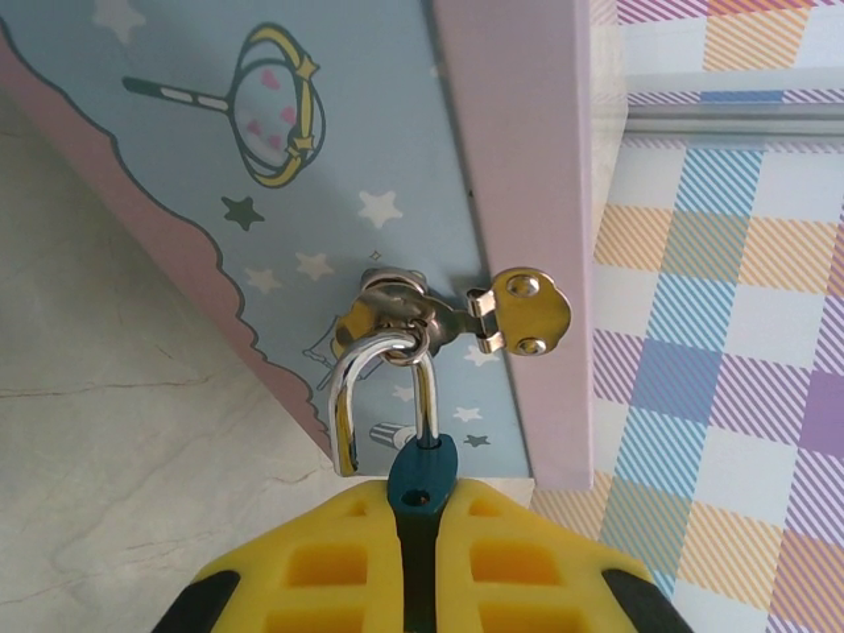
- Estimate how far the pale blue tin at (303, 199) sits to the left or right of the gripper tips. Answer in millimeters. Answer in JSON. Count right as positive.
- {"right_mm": -19}
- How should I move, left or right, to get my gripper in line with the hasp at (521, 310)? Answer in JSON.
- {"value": "right"}
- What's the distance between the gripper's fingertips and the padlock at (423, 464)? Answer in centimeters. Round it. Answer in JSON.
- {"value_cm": 1}
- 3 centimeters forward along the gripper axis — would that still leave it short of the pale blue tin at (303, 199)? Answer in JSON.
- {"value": false}
